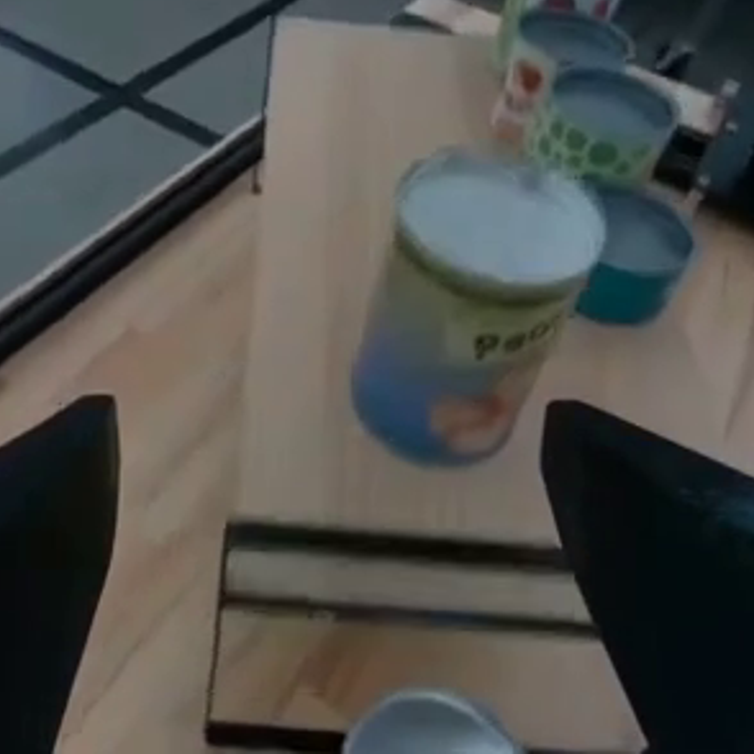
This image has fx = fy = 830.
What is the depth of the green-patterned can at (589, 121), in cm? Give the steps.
Real size ~ 5.6 cm
Endpoints: (549, 101), (657, 155)
Size in the image = sqrt((657 - 549)**2 + (155 - 101)**2) = 121 px
Depth = focal length * real size / size in the image = 830 * 5.6 / 121 = 38.4 cm
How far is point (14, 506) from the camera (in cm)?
7.2
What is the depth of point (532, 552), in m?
0.25
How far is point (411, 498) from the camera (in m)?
0.30
